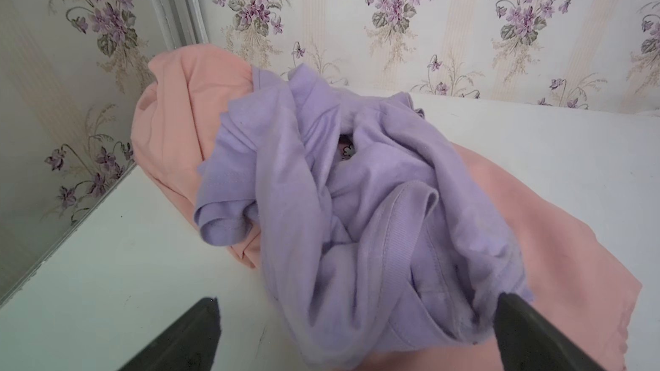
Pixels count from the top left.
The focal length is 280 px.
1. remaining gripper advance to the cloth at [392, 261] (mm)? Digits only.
49
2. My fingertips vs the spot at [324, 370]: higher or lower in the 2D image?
higher
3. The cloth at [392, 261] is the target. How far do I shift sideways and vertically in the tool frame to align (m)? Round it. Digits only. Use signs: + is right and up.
0.02, -0.03
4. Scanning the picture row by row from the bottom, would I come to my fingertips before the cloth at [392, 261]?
yes
